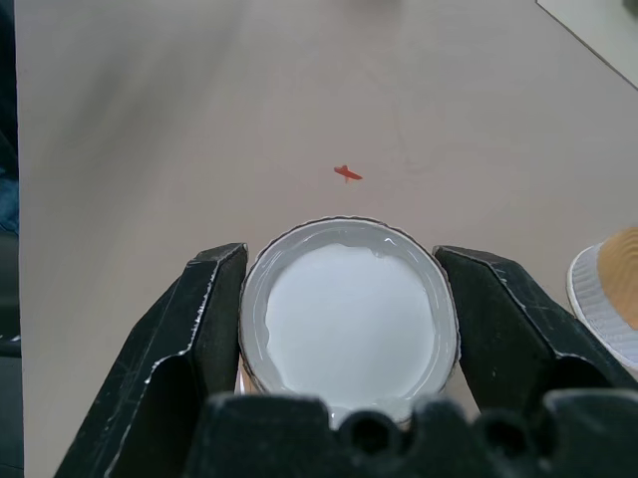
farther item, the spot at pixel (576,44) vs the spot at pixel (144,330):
spot at pixel (576,44)
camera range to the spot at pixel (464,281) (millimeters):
90
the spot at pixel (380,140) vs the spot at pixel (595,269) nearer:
spot at pixel (595,269)
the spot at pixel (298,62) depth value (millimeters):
293
